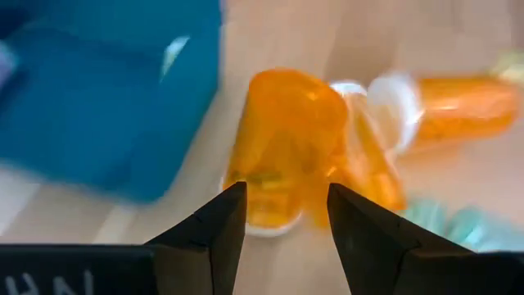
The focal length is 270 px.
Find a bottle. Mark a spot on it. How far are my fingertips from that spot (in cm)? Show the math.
Where the fingertips would meet: at (288, 196), depth ≈ 11.0 cm
Bottle: at (434, 111), depth ≈ 13.9 cm
Ahead = object depth − fingertip depth = 13.9 − 11.0 = 2.9 cm
Right of the fingertips ≈ 8.0 cm
Down from the fingertips ≈ -3.9 cm
Distance = √(ahead² + right² + down²) = √(2.9² + 8.0² + (-3.9)²) = 9.4 cm
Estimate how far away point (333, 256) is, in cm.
13.8
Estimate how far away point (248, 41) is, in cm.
21.0
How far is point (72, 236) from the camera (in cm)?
14.0
